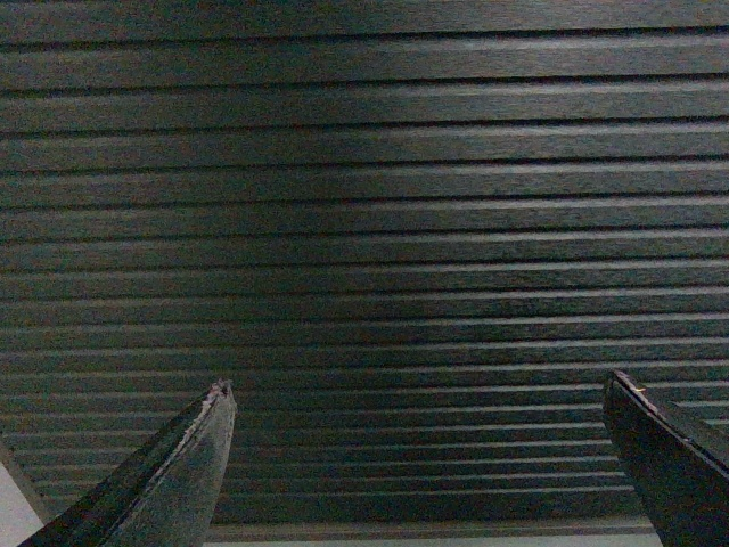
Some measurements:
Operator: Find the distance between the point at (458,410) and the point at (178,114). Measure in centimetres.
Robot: 28.9 centimetres
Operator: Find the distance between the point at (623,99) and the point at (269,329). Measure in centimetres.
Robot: 26.3 centimetres
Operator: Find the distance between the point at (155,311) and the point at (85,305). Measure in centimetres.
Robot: 5.0 centimetres
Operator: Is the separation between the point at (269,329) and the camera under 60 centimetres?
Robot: yes
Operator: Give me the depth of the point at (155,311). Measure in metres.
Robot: 0.322 metres
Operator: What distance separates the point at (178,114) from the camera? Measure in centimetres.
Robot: 25.4 centimetres
